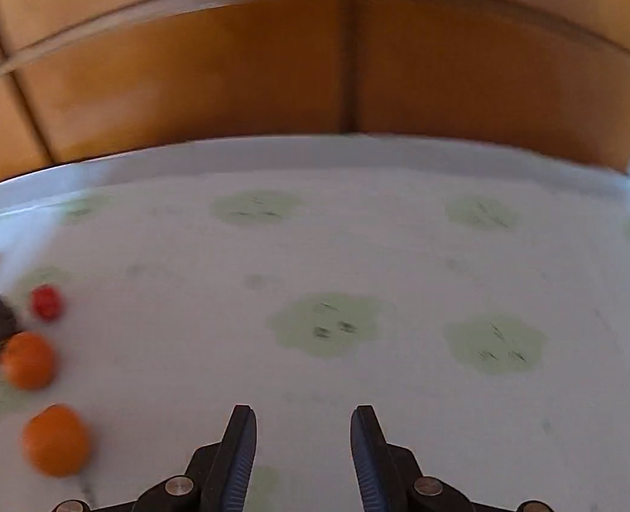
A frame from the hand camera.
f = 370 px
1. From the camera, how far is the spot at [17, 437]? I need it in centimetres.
16.0
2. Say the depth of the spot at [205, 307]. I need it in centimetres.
22.8
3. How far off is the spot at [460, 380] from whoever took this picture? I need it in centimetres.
19.0
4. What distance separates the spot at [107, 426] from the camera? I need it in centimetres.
17.2
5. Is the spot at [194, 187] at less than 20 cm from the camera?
No
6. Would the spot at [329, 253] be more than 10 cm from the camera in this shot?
Yes
